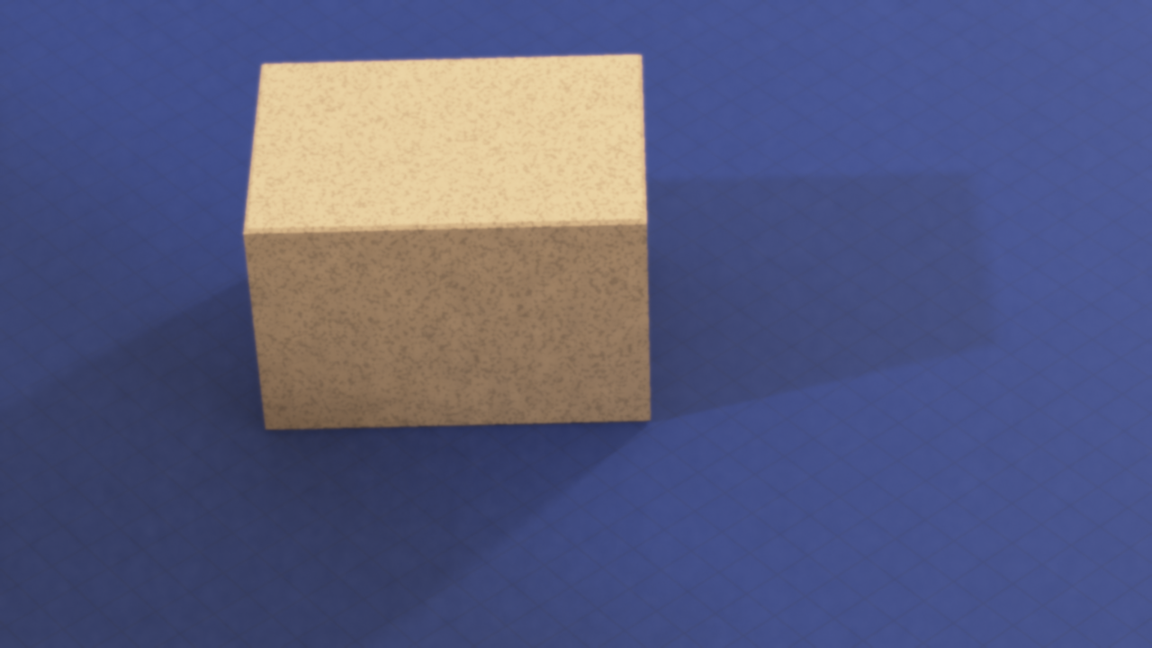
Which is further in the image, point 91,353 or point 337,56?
point 337,56

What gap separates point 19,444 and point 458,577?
0.106 m

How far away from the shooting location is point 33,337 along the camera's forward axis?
2.625ft

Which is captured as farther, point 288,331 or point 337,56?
point 337,56

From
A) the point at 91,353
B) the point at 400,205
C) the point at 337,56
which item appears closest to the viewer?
the point at 400,205

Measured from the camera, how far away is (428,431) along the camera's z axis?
77.2 cm

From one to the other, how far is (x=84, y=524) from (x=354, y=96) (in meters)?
0.109

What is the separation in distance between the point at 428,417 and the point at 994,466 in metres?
0.122

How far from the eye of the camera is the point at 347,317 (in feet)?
2.469

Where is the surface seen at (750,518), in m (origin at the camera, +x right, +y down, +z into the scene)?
(0.037, 0.041, 0.748)

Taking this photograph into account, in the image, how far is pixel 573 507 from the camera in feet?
2.469

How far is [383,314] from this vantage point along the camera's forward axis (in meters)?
0.752

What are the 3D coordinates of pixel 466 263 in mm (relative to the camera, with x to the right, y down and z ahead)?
(-23, -13, 743)

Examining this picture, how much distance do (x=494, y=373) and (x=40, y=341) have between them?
10.9 centimetres

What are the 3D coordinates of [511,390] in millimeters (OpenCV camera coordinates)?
(-14, 14, 766)

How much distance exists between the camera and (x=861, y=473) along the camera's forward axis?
0.758 metres

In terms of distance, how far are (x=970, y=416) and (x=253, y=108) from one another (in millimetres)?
202

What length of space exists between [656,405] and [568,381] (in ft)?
0.077

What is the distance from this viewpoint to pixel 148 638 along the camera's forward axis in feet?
2.382

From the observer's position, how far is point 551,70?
30.61 inches

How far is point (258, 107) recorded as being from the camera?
771 millimetres

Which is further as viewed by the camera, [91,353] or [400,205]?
[91,353]

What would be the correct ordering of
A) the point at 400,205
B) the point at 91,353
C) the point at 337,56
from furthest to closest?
the point at 337,56, the point at 91,353, the point at 400,205
